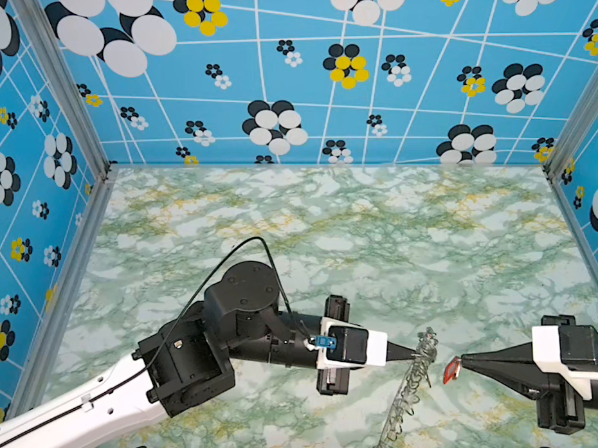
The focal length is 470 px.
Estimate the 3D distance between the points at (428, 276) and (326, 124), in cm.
44.0
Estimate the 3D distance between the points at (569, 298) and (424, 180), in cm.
41.2
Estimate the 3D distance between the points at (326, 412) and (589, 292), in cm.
60.7
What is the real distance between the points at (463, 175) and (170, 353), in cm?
94.4
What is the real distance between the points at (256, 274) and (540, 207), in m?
0.927
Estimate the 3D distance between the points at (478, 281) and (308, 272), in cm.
36.2
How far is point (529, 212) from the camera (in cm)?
112.9
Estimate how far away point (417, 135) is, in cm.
119.5
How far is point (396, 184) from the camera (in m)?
1.188
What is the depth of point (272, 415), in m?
0.840
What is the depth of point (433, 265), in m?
1.042
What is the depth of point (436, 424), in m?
0.830
